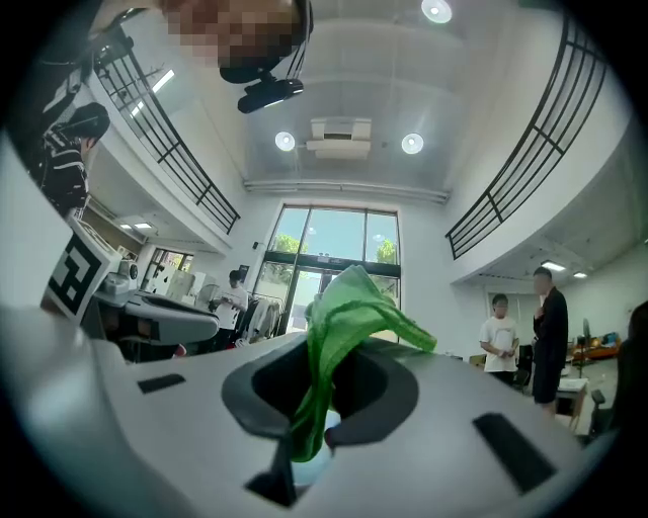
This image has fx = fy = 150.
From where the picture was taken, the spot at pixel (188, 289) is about 304.4 cm away.
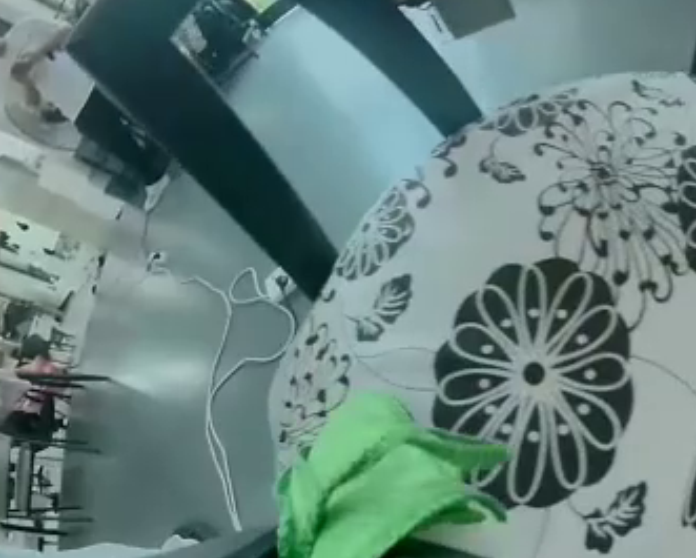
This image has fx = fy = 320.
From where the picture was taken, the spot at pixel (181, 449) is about 91.1 cm away.
